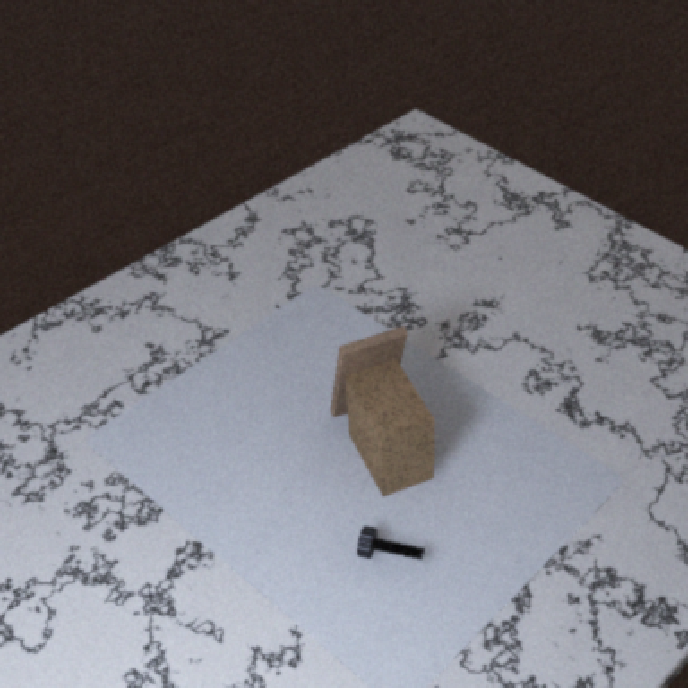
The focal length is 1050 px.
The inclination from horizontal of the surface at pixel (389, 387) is 0°.
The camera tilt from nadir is 46°.
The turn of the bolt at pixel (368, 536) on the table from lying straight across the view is 17°.
